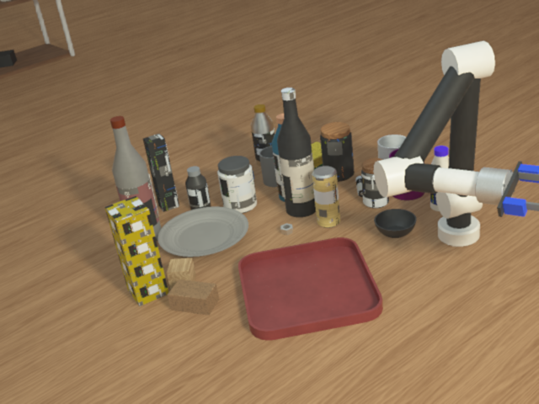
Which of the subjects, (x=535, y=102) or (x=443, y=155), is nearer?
(x=443, y=155)

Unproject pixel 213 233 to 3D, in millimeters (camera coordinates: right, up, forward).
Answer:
(-129, -73, 1609)

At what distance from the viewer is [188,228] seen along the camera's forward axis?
1.642 metres

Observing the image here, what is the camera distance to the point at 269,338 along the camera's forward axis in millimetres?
1271

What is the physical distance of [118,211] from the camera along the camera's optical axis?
4.394ft

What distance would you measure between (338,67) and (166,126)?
675 millimetres

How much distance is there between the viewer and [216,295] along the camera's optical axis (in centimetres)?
138.3

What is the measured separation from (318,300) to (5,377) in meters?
0.596

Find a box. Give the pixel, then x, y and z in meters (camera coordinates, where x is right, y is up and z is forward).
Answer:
(194, 297), at (-0.145, -0.184, 1.346)

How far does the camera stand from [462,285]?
4.400 ft

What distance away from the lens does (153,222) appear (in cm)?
159.6

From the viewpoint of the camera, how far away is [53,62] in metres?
2.961

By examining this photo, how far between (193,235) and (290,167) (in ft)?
0.903

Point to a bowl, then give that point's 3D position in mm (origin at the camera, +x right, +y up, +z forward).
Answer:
(395, 222), at (278, -46, 1546)

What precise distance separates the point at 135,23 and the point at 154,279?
7.332ft

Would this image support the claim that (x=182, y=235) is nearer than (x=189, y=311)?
No

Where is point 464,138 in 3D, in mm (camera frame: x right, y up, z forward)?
(371, 121, 1331)

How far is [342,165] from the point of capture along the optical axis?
68.05 inches

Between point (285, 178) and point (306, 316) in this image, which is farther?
point (285, 178)
